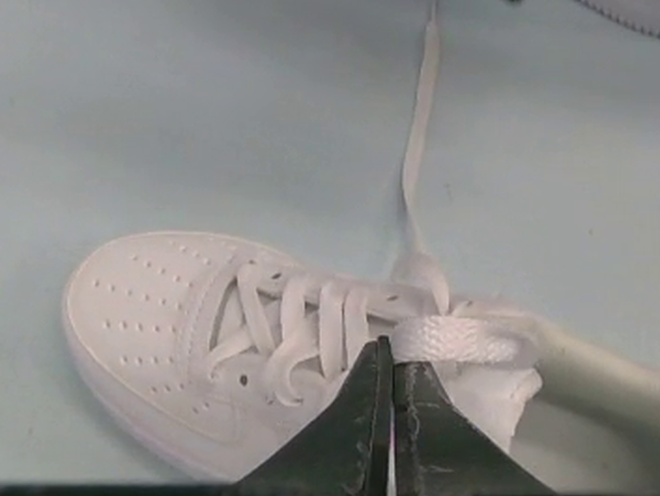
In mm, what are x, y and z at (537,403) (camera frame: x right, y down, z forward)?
(85, 63, 290)

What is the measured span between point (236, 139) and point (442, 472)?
0.316 m

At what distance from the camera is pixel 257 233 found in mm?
363

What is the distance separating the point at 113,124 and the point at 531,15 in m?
0.230

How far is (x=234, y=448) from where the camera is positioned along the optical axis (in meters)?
0.280

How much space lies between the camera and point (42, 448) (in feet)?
1.096

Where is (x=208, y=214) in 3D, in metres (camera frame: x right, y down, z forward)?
(-0.059, -0.016, 0.368)

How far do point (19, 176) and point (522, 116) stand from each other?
25.8cm

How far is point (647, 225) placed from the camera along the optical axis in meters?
0.345

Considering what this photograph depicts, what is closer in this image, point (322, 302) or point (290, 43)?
point (322, 302)

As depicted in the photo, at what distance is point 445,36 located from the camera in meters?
0.394

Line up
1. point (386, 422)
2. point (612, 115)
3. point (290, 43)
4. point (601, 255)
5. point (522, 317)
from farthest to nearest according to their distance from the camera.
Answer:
point (290, 43) > point (612, 115) > point (601, 255) > point (522, 317) > point (386, 422)

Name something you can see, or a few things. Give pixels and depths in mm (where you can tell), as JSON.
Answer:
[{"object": "white lace", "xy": [466, 339]}, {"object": "shoe", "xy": [227, 337], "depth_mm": 273}, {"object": "loose lace", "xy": [417, 131]}]

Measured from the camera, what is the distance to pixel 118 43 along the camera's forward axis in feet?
1.344

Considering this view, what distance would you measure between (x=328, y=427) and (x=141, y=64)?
34.1 cm

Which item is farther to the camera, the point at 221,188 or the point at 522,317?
the point at 221,188

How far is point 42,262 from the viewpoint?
36.6 centimetres

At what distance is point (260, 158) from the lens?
1.237 feet
